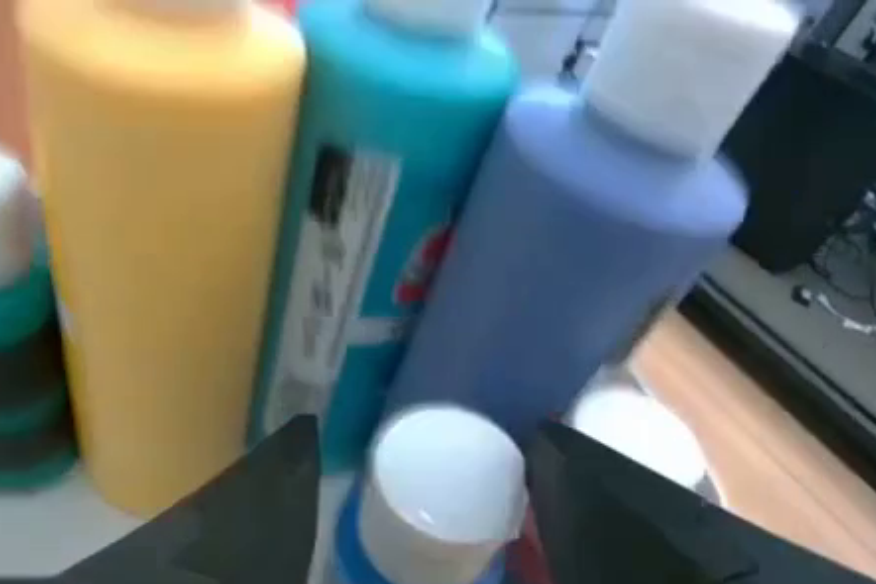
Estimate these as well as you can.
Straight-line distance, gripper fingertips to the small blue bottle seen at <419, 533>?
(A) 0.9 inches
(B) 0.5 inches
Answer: B
